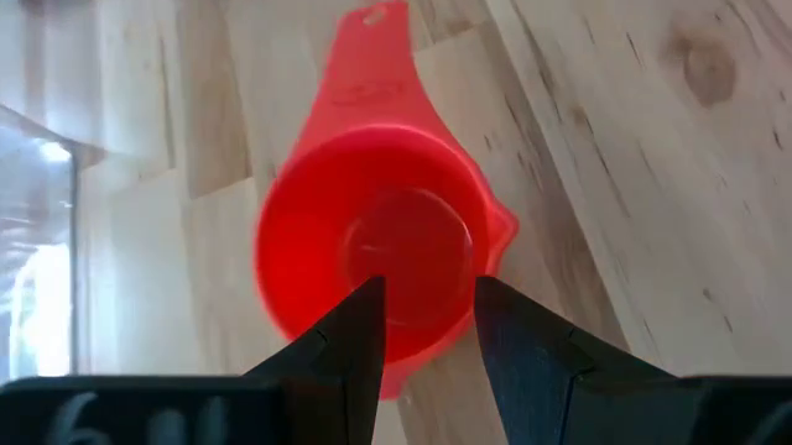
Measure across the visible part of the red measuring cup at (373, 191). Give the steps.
True size ≈ 7.6 cm
Edges: (291, 157), (505, 247)
Size in the image = √((505 − 291)² + (247 − 157)²) = 232 px
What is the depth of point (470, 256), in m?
0.156
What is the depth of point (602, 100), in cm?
16.2
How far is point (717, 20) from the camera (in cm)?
15.7
